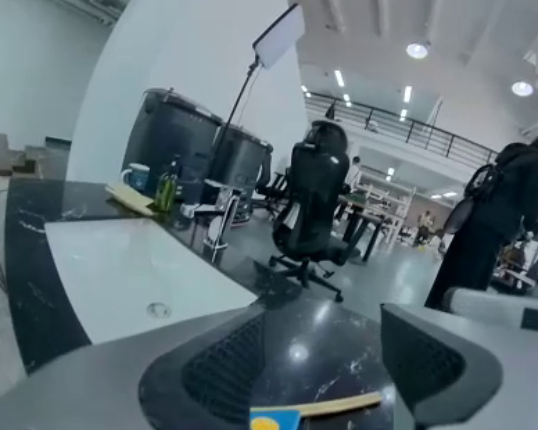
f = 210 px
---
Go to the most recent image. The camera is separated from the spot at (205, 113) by 5 feet.
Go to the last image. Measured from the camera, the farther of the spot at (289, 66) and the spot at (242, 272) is the spot at (289, 66).
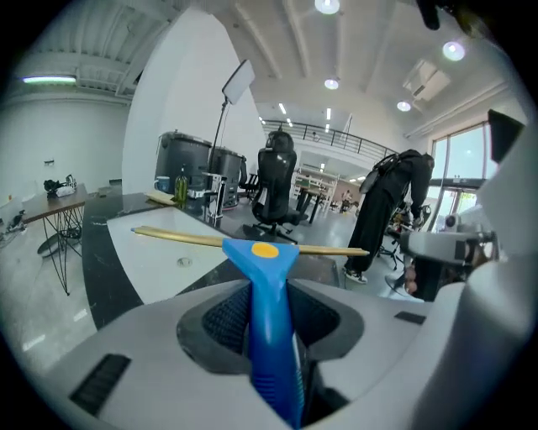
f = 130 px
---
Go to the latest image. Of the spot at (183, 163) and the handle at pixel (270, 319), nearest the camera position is the handle at pixel (270, 319).
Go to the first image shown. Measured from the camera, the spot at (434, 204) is 15 feet away.
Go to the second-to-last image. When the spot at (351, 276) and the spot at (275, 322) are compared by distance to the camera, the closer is the spot at (275, 322).
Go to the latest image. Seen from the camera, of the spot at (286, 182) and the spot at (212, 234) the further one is the spot at (286, 182).
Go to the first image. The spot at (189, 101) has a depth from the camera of 4 feet.
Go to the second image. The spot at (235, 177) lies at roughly 7 feet from the camera.
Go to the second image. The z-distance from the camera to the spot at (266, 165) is 4 feet.
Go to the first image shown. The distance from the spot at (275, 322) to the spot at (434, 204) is 21 feet.
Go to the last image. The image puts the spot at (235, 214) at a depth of 7 feet.
